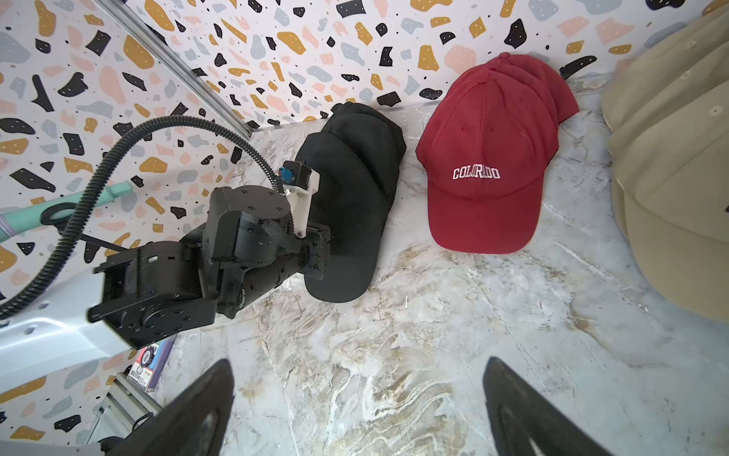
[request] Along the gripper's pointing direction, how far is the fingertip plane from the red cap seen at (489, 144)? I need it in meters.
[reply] Roughly 0.307m
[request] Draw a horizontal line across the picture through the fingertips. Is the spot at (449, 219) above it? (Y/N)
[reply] Y
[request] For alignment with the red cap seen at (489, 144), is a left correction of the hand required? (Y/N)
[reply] N
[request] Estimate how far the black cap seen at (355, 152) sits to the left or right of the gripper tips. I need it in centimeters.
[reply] 1.1cm to the left
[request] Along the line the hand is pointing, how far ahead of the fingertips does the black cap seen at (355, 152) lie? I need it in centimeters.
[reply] Roughly 41.7cm
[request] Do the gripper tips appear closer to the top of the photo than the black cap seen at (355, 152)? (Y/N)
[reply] N
